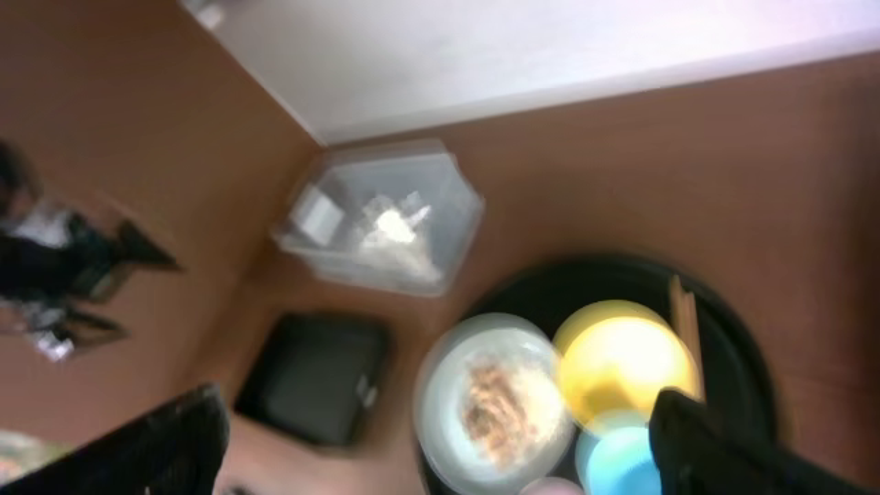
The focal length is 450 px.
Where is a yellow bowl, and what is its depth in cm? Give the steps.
Pixel: (627, 359)
Opposite edges: (562, 395), (683, 346)
Size in pixels = sqrt((683 - 562)^2 + (395 - 346)^2) = 131 px
Real size ≈ 12.0 cm
Depth = focal length * real size / size in pixels = 450 * 12.0 / 131 = 41.2 cm
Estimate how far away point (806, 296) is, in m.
0.411
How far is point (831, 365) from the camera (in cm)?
37.4
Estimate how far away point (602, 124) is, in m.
0.674
